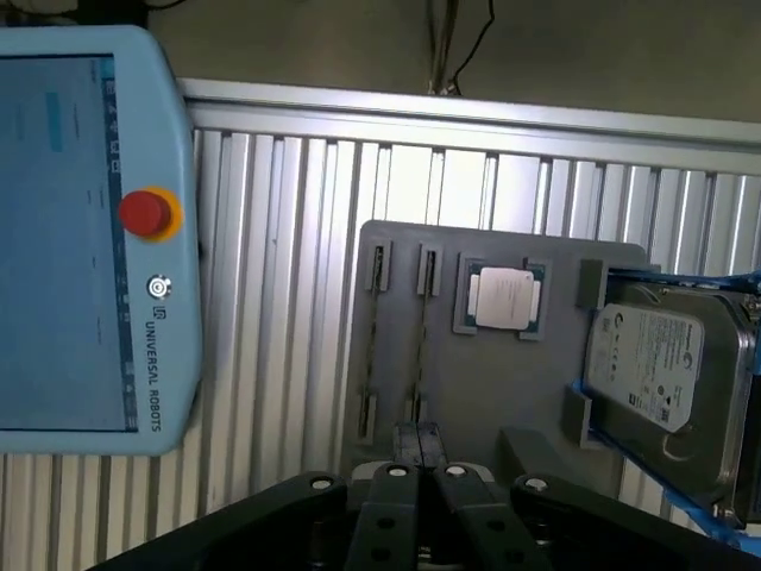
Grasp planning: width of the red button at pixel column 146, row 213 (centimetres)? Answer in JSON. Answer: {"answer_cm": 3.1}
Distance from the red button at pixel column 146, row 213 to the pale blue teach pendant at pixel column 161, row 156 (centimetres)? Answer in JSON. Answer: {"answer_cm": 4.3}
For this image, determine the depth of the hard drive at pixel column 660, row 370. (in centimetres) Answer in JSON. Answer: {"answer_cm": 24.8}
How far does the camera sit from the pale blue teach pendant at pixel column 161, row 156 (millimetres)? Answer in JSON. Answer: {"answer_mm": 311}
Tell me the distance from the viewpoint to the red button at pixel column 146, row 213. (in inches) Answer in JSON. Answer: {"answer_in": 11.7}
